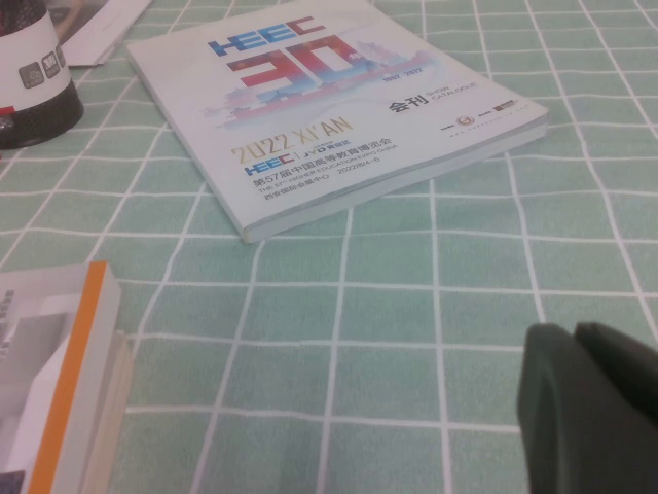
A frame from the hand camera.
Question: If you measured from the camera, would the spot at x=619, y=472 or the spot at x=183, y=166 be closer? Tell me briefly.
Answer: The spot at x=619, y=472 is in front.

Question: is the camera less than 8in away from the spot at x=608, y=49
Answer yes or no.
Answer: no

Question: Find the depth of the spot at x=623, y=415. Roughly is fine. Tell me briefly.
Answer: It's roughly 3in from the lens.

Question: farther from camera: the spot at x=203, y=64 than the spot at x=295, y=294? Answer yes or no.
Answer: yes

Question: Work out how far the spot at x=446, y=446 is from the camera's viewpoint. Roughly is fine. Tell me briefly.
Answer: The depth is 10in.

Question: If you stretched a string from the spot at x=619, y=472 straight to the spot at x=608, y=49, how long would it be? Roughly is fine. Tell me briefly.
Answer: Best guess: 20in.

